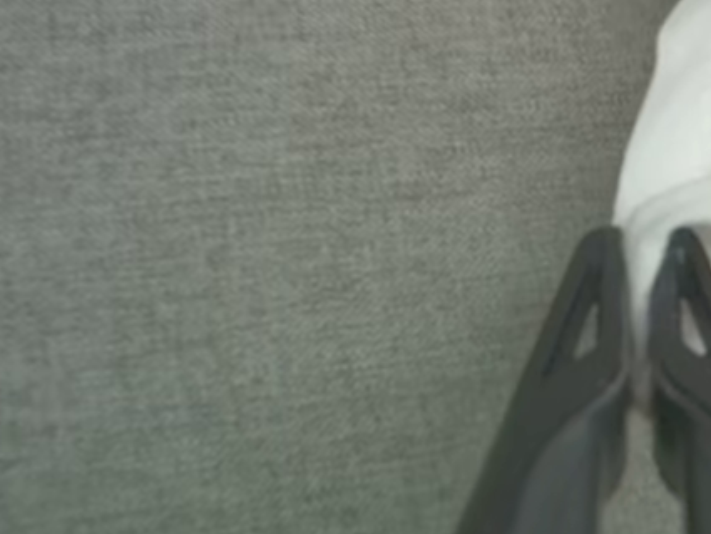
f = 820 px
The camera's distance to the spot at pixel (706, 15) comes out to 12cm.
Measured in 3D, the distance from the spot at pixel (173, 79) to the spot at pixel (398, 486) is 7cm.
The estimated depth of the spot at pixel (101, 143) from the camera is 13cm.
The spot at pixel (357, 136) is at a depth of 13cm.
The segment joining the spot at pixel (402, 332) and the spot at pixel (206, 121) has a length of 4cm.
